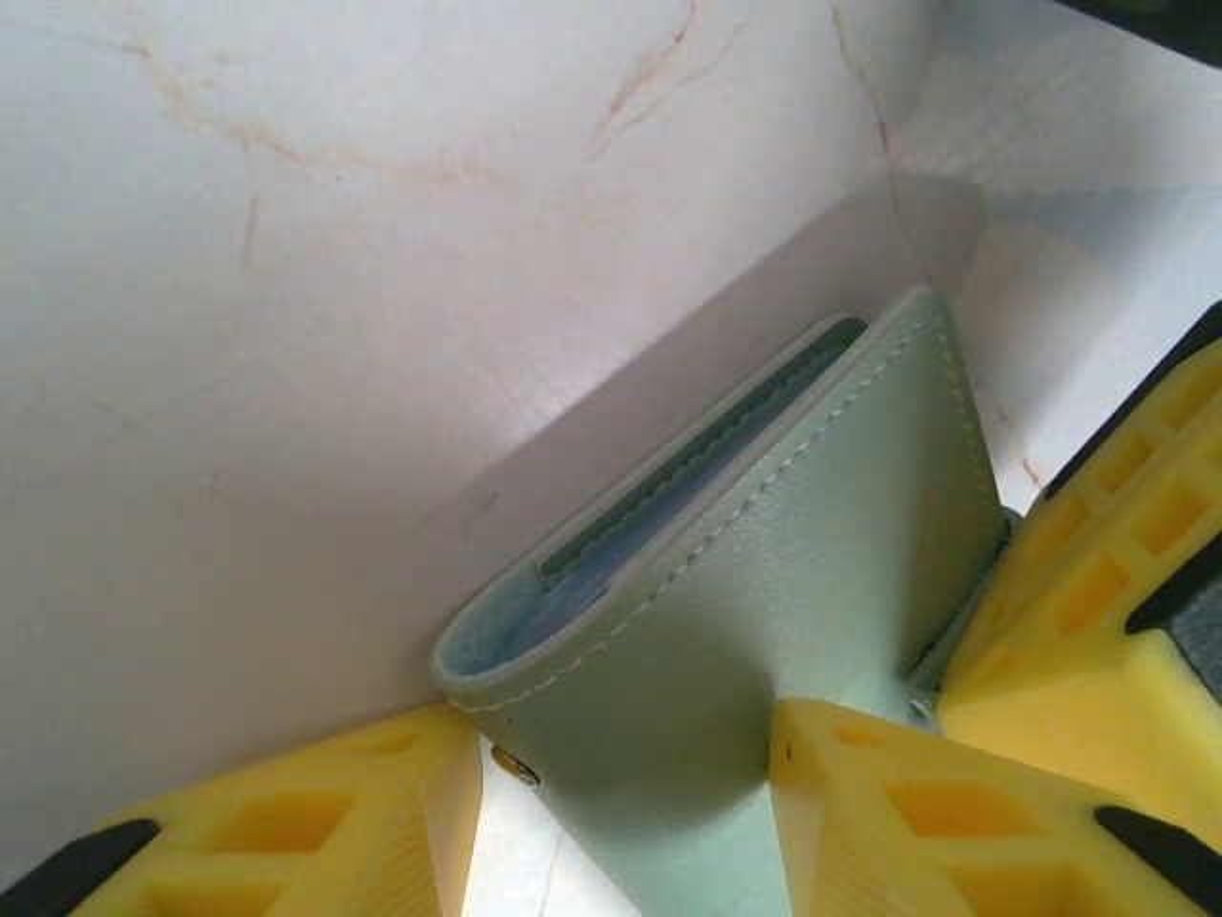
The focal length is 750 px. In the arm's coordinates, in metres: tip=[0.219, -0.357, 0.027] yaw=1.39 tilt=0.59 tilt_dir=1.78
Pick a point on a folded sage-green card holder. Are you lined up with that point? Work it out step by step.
Folded sage-green card holder: at (764, 574)
Spot straight below the gripper: (624, 737)
Error right in the image ≈ 0.014 m
Error up in the image ≈ 0.022 m
Image right, in the arm's axes = (cos(yaw), sin(yaw)) = (cos(1.39), sin(1.39)) = (0.180, 0.984)
Image up, in the arm's axes = (-sin(yaw), cos(yaw)) = (-0.984, 0.180)
Move = error right × image right + error up × image up = 0.014 × (0.180, 0.984) + 0.022 × (-0.984, 0.180) = (-0.019, 0.018) m
Target = tip + move = (0.219, -0.357) + (-0.019, 0.018) = (0.200, -0.339) m
Length of the move = √((-0.019)² + 0.018²) = 0.026 m
Lined up (within 0.02 m)? 0.026 ≥ 0.02, so no
